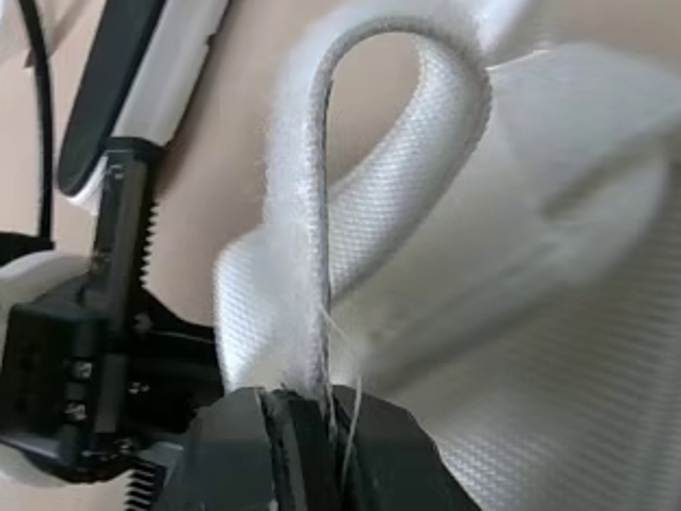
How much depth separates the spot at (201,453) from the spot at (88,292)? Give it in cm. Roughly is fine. 14 centimetres
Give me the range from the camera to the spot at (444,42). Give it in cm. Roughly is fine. 9 centimetres
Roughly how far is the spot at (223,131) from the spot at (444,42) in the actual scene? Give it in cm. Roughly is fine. 27 centimetres
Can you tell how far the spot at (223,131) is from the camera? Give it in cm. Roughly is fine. 35 centimetres
